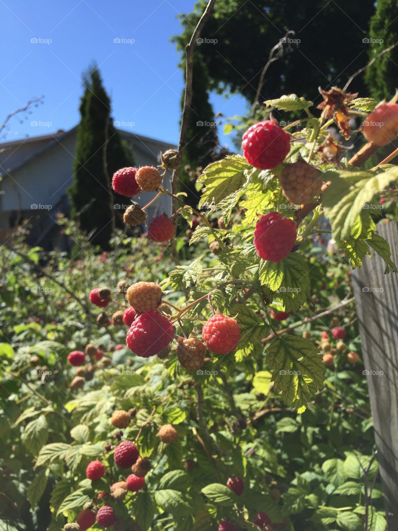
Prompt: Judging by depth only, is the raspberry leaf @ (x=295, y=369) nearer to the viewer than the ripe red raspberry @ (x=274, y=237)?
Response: No

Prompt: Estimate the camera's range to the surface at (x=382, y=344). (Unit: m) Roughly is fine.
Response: About 0.38m

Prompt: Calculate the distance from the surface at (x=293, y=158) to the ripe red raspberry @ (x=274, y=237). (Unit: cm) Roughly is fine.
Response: About 4cm

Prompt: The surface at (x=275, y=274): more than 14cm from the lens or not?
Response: Yes

